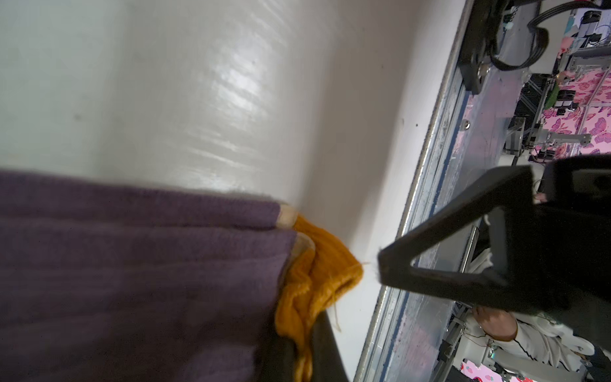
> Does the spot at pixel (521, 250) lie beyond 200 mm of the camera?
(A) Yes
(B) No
(B) No
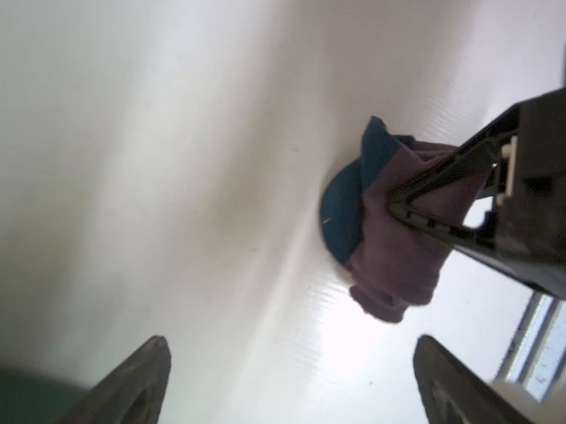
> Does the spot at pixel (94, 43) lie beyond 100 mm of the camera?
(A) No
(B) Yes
(B) Yes
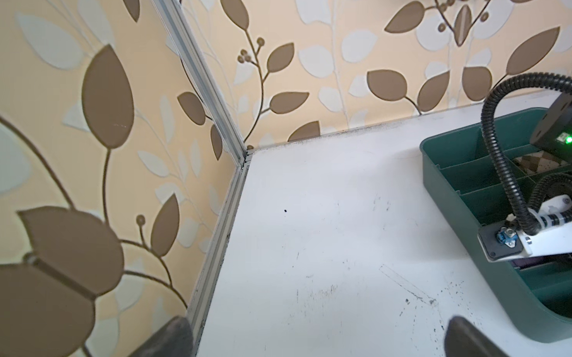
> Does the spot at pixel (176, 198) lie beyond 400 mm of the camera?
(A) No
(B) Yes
(B) Yes
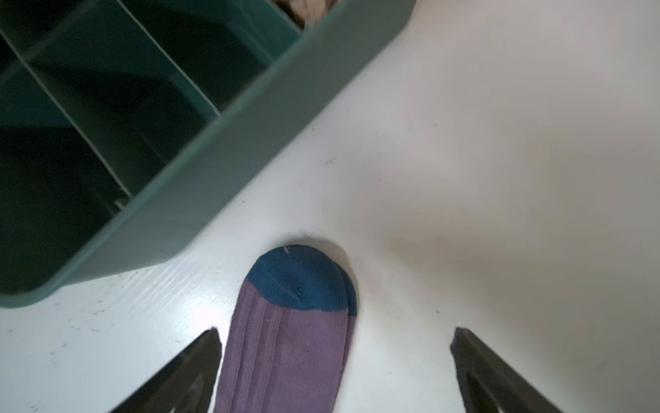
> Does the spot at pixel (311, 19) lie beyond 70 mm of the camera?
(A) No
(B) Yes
(B) Yes
